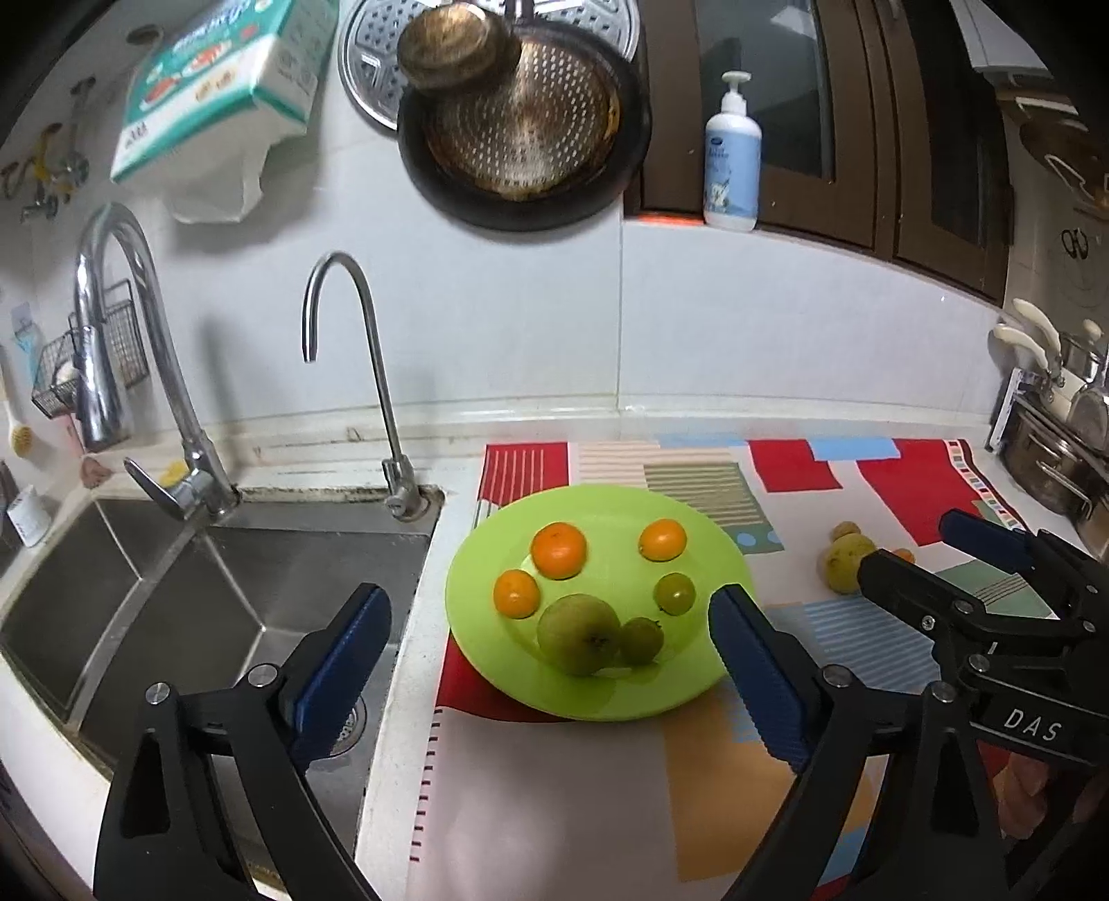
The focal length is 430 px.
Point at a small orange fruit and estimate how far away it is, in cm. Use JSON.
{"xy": [664, 539], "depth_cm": 31.3}
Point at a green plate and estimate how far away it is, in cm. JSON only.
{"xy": [502, 649], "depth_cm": 24.9}
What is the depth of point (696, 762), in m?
0.189
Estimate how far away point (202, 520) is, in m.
0.412
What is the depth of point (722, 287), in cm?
38.9
